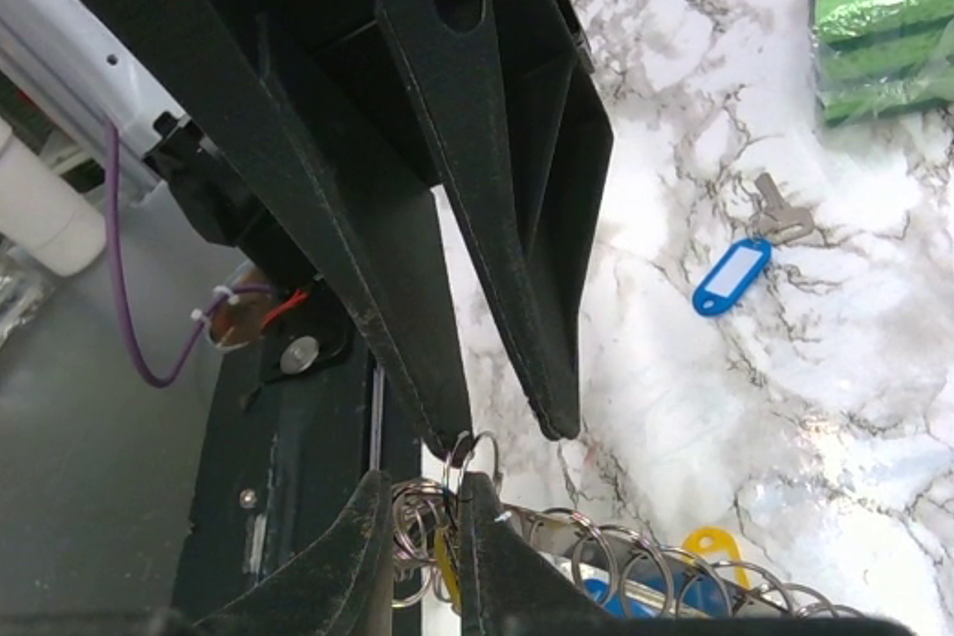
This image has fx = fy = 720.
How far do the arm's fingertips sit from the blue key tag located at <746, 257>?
10.5 inches
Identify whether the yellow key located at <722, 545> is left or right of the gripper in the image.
right
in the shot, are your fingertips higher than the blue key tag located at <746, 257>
no
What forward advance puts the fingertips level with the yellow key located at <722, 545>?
2.2 inches
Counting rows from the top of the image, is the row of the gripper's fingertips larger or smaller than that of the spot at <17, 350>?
larger
